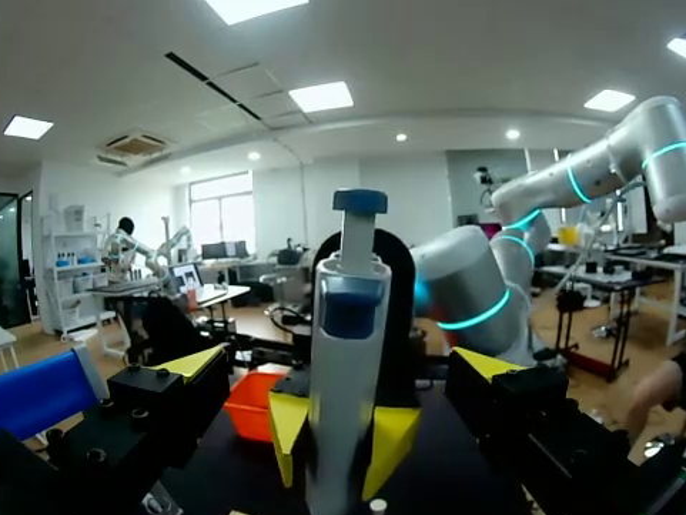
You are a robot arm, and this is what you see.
How much extra depth does point (127, 184) have over the pipette near (343, 371)? I need it in cm. -> about 426 centimetres
camera to point (477, 197) distance pls
I need it in cm. -> about 507 centimetres
Which of point (261, 194) and point (161, 107) is at the front, depth-wise? -> point (161, 107)
Tell me the distance from the camera to point (485, 30). I need it in cm. -> about 166 centimetres
Looking at this photo, what's the depth of point (341, 357)? I need it in cm. -> about 9 centimetres
depth of point (277, 33)
I need it in cm. -> about 172 centimetres
